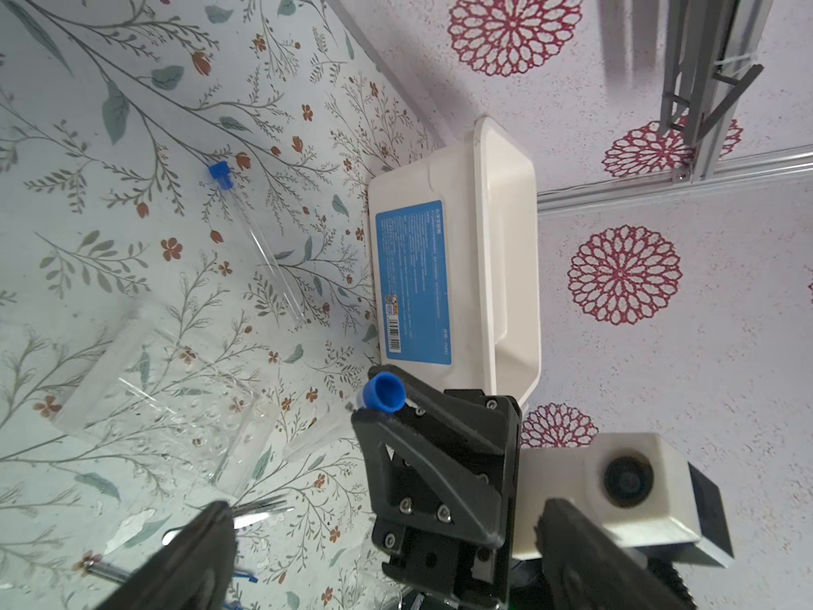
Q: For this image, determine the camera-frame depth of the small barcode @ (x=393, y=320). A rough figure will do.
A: The image puts the small barcode @ (x=393, y=320) at a depth of 19 inches.
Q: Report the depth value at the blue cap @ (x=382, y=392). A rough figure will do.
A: The image puts the blue cap @ (x=382, y=392) at a depth of 6 inches.
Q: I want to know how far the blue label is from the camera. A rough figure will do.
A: The distance between the lens and the blue label is 17 inches.
